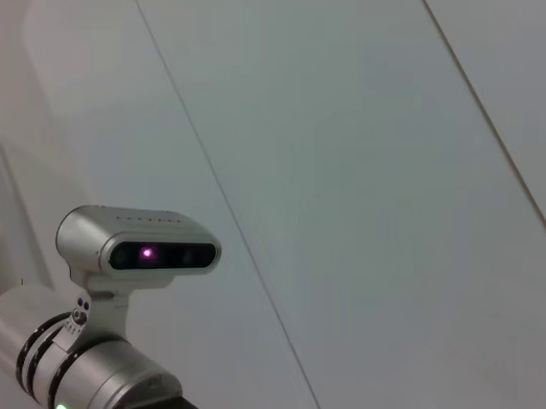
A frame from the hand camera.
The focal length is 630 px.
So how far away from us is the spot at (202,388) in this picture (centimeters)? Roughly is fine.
102 centimeters
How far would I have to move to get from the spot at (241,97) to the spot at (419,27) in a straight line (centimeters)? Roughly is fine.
26 centimeters
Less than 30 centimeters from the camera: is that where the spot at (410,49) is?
No
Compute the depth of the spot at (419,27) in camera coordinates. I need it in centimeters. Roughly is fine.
53 centimeters
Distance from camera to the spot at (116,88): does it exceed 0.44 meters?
Yes
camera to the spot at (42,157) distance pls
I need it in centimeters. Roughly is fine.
128 centimeters
